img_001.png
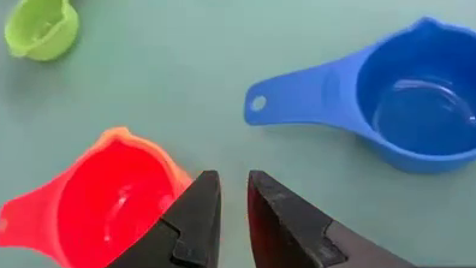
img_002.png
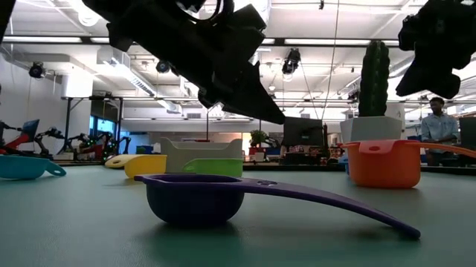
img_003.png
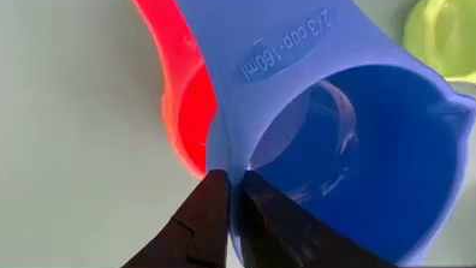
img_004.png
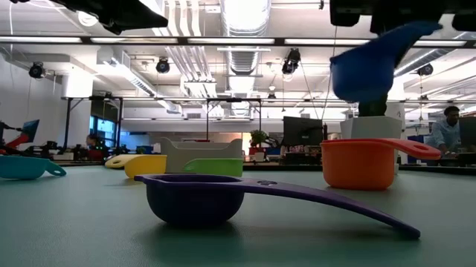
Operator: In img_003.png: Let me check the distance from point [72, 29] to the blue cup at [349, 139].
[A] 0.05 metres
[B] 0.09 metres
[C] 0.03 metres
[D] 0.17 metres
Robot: [D] 0.17 metres
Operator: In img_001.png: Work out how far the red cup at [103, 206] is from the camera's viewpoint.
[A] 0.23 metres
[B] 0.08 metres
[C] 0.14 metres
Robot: [A] 0.23 metres
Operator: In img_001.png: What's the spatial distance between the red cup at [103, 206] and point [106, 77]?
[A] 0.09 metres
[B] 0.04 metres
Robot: [A] 0.09 metres
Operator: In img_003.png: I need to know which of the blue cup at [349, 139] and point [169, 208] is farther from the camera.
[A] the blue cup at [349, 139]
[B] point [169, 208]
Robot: [B] point [169, 208]
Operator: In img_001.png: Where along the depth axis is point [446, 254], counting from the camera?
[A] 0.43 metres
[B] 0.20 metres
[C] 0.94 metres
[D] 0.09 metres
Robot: [B] 0.20 metres
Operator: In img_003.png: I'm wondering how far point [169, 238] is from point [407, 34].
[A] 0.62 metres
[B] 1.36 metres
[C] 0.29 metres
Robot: [C] 0.29 metres
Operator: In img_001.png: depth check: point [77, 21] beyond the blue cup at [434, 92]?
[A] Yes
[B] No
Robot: [A] Yes
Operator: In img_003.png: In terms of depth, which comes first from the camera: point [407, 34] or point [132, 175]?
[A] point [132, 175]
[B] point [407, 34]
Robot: [A] point [132, 175]
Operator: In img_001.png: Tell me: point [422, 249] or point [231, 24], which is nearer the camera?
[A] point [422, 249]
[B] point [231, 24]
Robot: [A] point [422, 249]
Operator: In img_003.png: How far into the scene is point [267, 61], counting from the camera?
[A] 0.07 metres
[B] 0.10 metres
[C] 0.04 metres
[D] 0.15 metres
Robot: [B] 0.10 metres
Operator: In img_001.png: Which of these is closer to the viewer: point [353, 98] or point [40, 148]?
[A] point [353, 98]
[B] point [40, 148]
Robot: [A] point [353, 98]
